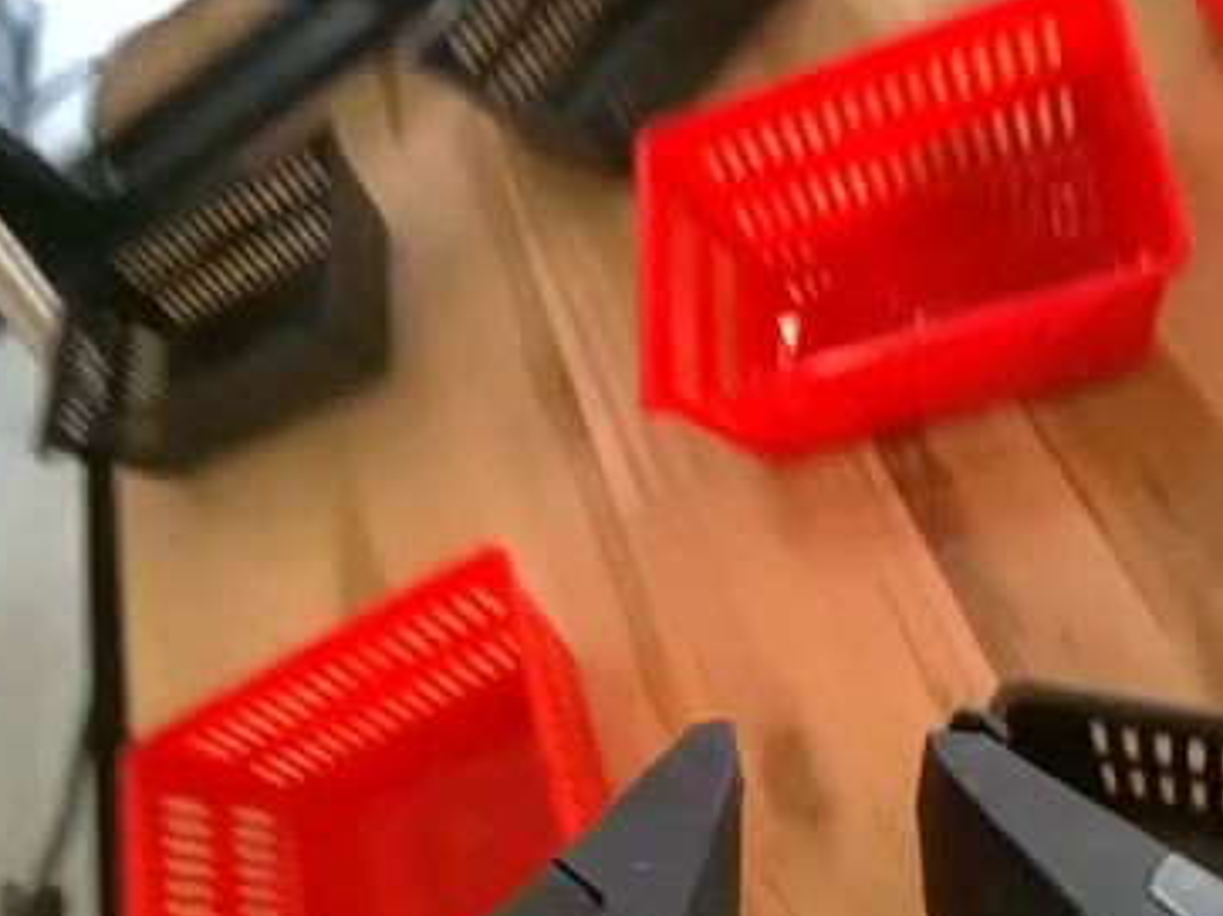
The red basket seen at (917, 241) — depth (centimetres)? 37.6 centimetres
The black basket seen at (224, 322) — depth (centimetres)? 51.6 centimetres
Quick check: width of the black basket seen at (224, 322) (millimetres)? 159 millimetres
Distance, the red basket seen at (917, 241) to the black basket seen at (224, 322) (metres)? 0.334 metres
